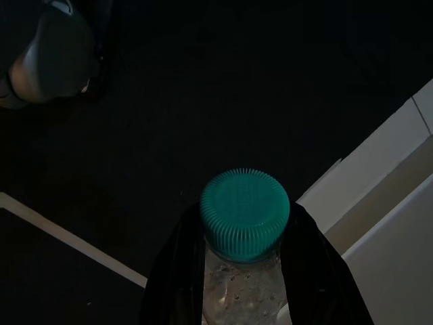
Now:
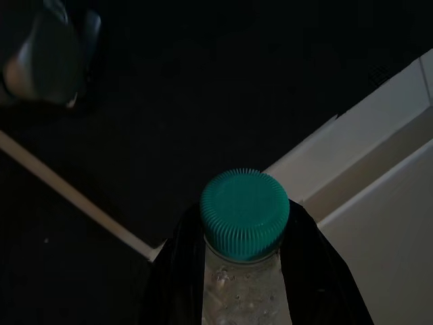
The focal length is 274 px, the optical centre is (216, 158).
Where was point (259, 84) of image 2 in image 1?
[264, 143]
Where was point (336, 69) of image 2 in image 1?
[335, 118]
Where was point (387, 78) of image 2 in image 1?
[384, 118]
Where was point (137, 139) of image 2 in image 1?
[159, 206]
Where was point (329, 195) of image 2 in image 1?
[344, 231]
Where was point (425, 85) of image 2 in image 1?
[423, 118]
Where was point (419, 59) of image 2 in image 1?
[413, 99]
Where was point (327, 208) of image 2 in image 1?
[343, 244]
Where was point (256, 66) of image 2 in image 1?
[259, 128]
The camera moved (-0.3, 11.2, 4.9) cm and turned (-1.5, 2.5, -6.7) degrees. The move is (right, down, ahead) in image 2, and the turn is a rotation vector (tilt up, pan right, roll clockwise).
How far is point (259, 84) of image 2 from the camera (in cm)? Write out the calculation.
Same point in image 1: (264, 143)
Lens distortion: small
Without the rotation = (264, 143) rotated by (1.5, -2.5, 6.7) degrees = (254, 141)
Parallax in y = 141 − 84 = 57 px
Pixels from centre = 141 − 158 = -17 px
Depth = (focal length × move down − pixels from centre × move ahead) ÷ parallax = (274 × 11.2 − (-17) × 4.9) ÷ 57 = (3068.8 − (-83.3)) ÷ 57 = 3152.1 ÷ 57 = 55.3 cm
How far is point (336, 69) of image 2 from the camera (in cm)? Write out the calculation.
Same point in image 1: (335, 118)
Lens distortion: small
Without the rotation = (335, 118) rotated by (1.5, -2.5, 6.7) degrees = (326, 125)
Parallax in y = 125 − 69 = 56 px
Pixels from centre = 125 − 158 = -33 px
Depth = (focal length × move down − pixels from centre × move ahead) ÷ parallax = (274 × 11.2 − (-33) × 4.9) ÷ 56 = (3068.8 − (-161.7)) ÷ 56 = 3230.5 ÷ 56 = 57.7 cm
